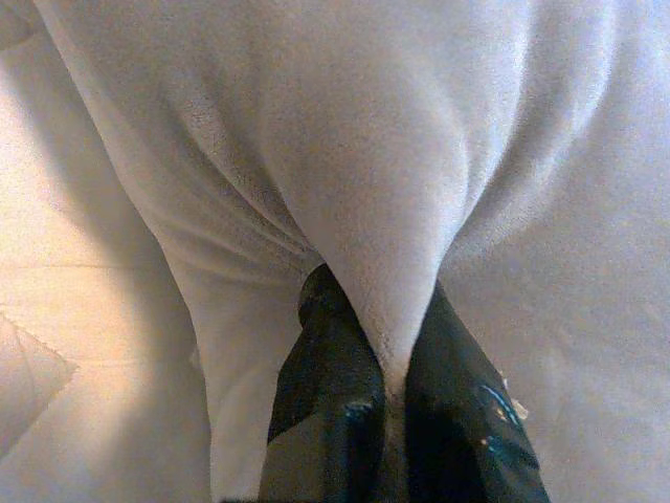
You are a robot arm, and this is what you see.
### Tell me how far into the scene point [178, 268] sits, measured from the camera.
Estimated at 5.2 inches.

### Tell me how far into the scene point [353, 131] sits, measured from the camera.
Estimated at 2.5 inches.

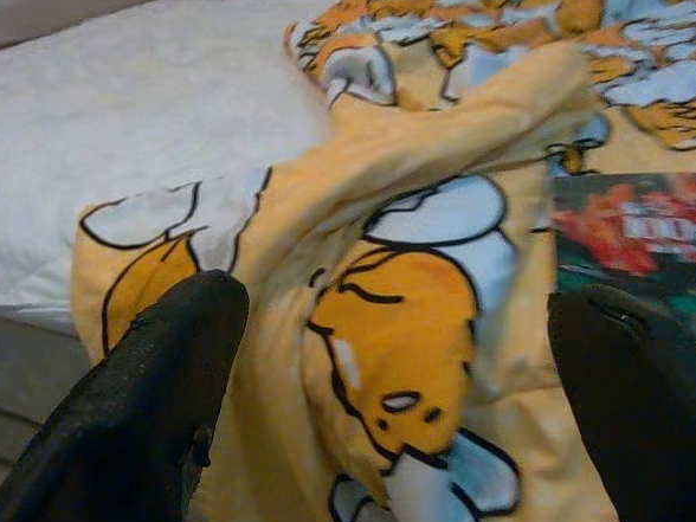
### Tell me how far into the scene point [461, 195] sits, measured from the camera.
Estimated at 14.6 inches.

### Tell me how far into the scene point [639, 516] sits, measured from the camera.
Estimated at 2.8 inches.

